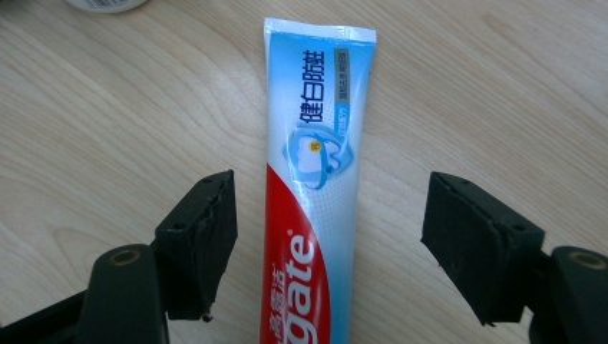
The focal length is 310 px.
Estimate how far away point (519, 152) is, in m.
0.163
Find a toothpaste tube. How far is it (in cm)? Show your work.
Pixel: (320, 56)
Edges: (268, 181), (358, 182)
Size in pixels = √((358 - 268)² + (182 - 181)²) = 90 px
Physical size ≈ 4.1 cm
Distance = focal length × physical size / size in pixels = 310 × 4.1 / 90 = 14.1 cm
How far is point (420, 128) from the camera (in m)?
0.164
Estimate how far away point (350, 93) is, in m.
0.147
